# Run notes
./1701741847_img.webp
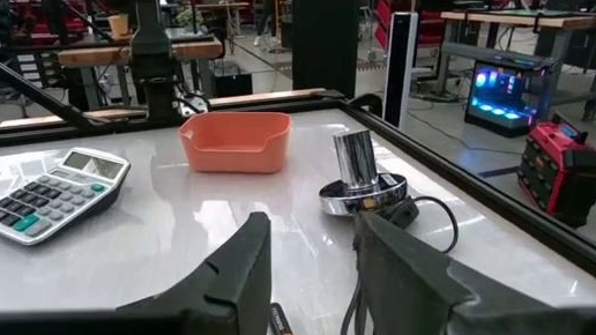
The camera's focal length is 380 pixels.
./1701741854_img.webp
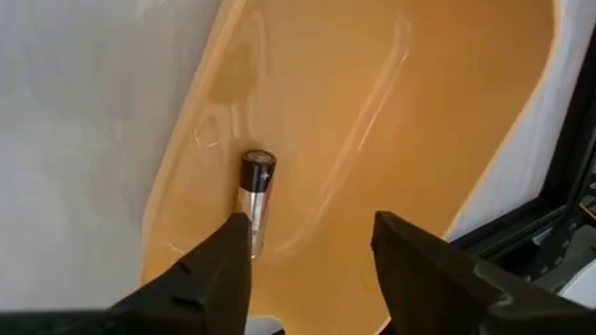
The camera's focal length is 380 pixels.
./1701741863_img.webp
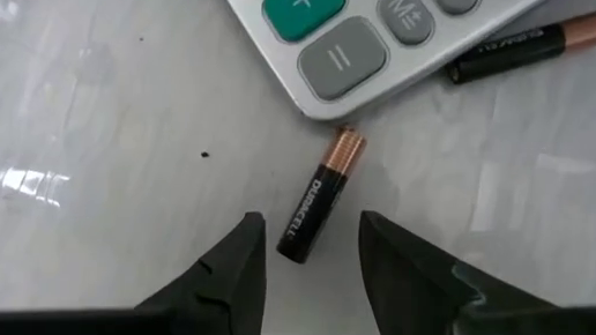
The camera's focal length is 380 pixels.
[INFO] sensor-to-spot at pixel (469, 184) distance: 0.12 metres.
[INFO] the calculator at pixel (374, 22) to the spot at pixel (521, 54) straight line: 0.05 metres.
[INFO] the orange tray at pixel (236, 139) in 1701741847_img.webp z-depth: 0.60 metres.
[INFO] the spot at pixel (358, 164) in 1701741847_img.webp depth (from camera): 0.41 metres.
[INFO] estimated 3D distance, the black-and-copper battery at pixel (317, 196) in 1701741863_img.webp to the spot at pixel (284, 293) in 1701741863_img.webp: 0.03 metres.
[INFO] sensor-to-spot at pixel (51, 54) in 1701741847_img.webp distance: 2.05 metres.
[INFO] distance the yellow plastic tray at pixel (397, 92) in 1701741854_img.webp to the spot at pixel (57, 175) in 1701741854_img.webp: 0.14 metres.
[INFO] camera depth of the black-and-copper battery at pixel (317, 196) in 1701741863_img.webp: 0.11 metres.
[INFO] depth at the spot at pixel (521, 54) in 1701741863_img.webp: 0.11 metres.
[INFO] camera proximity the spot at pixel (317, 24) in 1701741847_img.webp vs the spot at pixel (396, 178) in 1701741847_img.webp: The spot at pixel (396, 178) in 1701741847_img.webp.
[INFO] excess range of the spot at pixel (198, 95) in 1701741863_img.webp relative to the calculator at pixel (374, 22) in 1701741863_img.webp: 0.02 metres.
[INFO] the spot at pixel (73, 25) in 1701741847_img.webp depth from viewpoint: 2.48 metres.
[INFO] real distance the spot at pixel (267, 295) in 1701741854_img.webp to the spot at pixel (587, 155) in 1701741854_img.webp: 0.27 metres.
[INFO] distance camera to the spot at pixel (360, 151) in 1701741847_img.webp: 0.41 metres.
